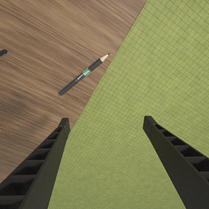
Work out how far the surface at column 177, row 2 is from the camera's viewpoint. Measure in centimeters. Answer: I'd estimate 76.6 centimeters.
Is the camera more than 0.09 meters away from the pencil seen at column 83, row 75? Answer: Yep
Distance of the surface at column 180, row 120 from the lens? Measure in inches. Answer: It's roughly 46.1 inches from the lens.
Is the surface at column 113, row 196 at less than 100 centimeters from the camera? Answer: Nope
